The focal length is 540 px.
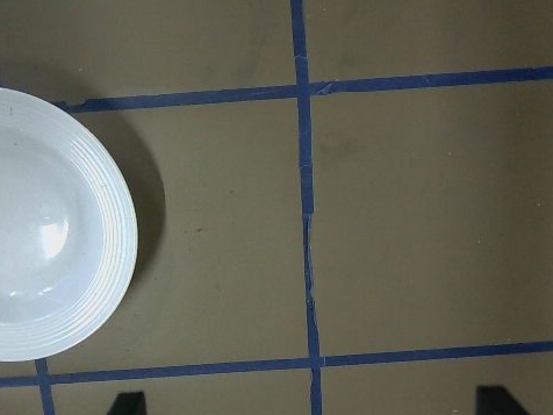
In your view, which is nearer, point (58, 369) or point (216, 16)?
point (216, 16)

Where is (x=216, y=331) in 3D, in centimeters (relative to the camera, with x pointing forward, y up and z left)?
(47.8, -11.0, 5.3)

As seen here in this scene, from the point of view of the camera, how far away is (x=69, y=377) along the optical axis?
48.5 cm

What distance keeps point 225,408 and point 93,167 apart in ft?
0.816

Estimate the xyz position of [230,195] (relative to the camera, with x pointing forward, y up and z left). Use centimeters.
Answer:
(45.1, 1.0, 3.8)

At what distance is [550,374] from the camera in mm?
494

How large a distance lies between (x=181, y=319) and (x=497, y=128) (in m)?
0.311

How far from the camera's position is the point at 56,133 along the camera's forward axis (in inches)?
15.92

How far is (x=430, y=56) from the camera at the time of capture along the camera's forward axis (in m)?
0.429

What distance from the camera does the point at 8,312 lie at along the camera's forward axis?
45.0 centimetres

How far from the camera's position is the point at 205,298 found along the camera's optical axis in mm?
471

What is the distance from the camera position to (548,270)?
472mm

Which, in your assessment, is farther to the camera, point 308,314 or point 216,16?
point 308,314

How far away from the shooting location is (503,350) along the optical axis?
488mm

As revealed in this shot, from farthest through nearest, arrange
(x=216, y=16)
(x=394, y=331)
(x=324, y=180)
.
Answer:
1. (x=394, y=331)
2. (x=324, y=180)
3. (x=216, y=16)

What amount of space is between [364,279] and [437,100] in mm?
161

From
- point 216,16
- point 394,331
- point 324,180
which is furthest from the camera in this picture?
point 394,331

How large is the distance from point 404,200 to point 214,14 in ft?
0.706

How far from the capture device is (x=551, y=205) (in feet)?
1.504

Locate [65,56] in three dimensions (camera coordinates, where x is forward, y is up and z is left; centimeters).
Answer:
(42.3, 11.9, 16.6)

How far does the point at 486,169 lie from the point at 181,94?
257 millimetres

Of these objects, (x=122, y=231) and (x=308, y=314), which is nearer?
(x=122, y=231)

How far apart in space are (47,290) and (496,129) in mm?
397
